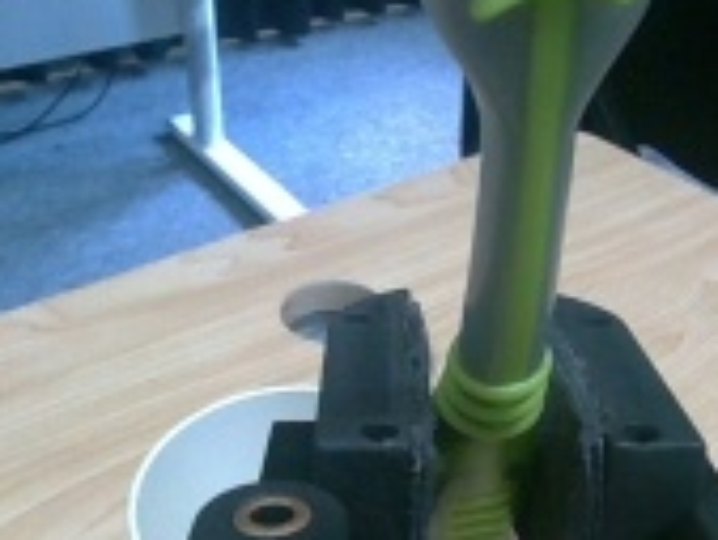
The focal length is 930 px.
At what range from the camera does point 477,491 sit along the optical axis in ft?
0.312

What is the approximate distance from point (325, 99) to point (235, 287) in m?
1.771

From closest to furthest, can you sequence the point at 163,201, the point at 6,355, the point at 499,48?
the point at 499,48 < the point at 6,355 < the point at 163,201

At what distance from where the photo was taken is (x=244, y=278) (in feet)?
1.507

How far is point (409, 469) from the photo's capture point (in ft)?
0.257

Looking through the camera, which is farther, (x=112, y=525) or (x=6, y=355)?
(x=6, y=355)

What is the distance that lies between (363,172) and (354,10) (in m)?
0.913

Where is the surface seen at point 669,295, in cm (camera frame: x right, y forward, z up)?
(15.4, 45.4, -1.3)

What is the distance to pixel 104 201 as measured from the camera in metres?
1.760

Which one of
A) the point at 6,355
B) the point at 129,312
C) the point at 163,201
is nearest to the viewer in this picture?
the point at 6,355

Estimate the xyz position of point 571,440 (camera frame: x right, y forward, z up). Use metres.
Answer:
(0.019, 0.082, -0.015)

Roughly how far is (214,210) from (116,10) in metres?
0.403

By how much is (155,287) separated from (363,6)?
232.0 centimetres

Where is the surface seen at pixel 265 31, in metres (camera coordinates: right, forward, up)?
(-0.246, 2.516, 0.627)

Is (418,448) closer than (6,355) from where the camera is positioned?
Yes

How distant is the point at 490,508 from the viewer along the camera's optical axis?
9.6 centimetres

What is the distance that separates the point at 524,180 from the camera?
3.00 inches

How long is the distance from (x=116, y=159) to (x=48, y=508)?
1.642 meters

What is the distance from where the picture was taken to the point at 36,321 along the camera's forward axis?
42.7 cm

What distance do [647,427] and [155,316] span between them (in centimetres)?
37.1

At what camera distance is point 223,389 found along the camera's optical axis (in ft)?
1.277

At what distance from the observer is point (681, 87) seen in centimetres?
134.3

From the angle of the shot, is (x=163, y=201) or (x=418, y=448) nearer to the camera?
(x=418, y=448)
